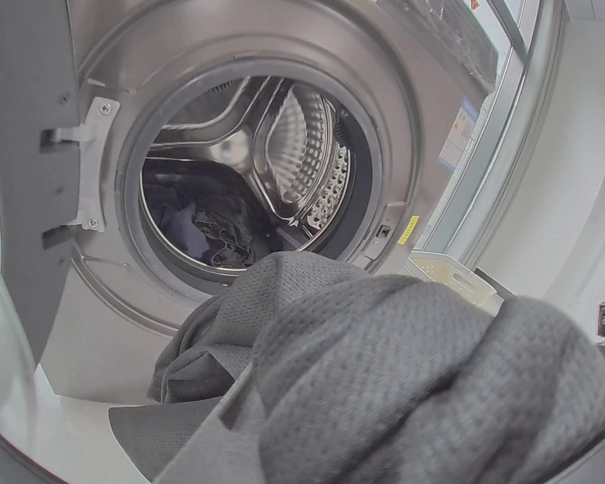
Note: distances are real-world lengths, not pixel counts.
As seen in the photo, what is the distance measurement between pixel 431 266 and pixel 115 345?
3.226ft

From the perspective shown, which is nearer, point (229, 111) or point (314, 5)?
point (314, 5)

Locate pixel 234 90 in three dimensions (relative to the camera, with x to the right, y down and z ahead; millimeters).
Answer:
(-138, -300, 429)

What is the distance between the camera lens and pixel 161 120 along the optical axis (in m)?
0.18

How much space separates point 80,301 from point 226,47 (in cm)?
32.2

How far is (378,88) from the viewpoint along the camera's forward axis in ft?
0.81

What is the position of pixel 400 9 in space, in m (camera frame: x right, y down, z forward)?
(0.109, -0.248, 0.188)

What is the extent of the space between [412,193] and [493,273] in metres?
2.30

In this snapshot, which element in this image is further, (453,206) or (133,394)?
(453,206)

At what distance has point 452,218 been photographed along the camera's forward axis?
72.59 inches

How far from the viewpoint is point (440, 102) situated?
28.2 centimetres

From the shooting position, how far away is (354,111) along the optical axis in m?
0.25

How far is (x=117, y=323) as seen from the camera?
0.895 feet

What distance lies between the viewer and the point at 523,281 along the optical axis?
5.685ft

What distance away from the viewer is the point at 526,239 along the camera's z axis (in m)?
1.72

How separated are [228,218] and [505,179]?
2.03 m

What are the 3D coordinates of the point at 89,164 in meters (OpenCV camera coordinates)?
(-0.192, -0.063, 0.173)

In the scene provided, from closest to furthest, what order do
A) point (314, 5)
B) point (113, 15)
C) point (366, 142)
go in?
point (113, 15) → point (314, 5) → point (366, 142)

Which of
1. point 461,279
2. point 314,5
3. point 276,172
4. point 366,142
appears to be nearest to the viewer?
point 314,5

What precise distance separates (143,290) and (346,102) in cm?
32.5

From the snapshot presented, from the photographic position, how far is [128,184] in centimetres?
19.9

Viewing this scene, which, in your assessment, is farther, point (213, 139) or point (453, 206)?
point (453, 206)

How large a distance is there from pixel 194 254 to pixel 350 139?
29.2cm
